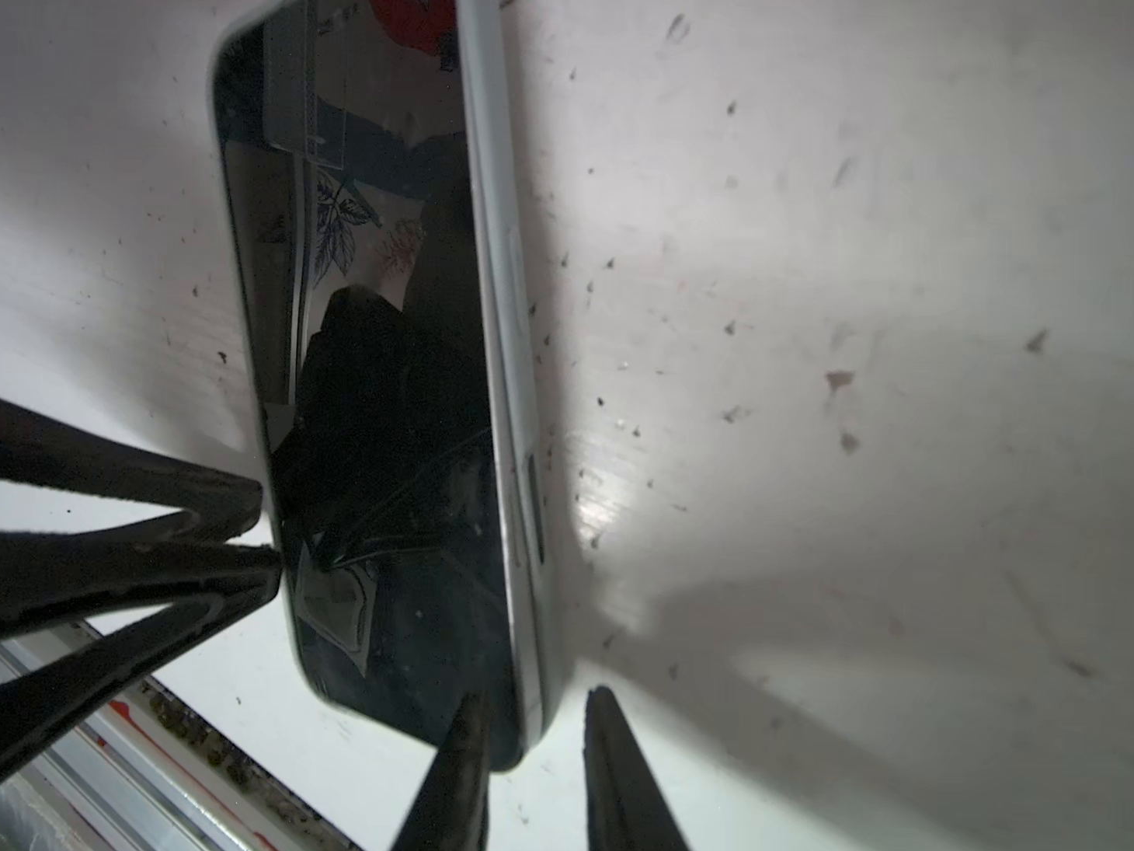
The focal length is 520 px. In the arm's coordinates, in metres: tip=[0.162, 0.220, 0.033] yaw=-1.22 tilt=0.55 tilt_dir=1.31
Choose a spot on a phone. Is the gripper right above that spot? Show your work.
Phone: pixel (361, 94)
Where the gripper would land: (575, 649)
Gap right in the picture ≈ -0.037 m
Gap up in the picture ≈ 0.104 m
Picture right, in the arm's axes = (cos(yaw), sin(yaw)) = (cos(-1.22), sin(-1.22)) = (0.344, -0.939)
Picture up, in the arm's axes = (-sin(yaw), cos(yaw)) = (0.939, 0.344)
Move = gap right × picture right + gap up × picture up = -0.037 × (0.344, -0.939) + 0.104 × (0.939, 0.344) = (0.085, 0.071) m
New position = tip + move = (0.162, 0.220) + (0.085, 0.071) = (0.247, 0.291) m
Distance to move = √(0.085² + 0.071²) = 0.111 m
Lined up (within 0.02 m)? 0.111 ≥ 0.02, so no
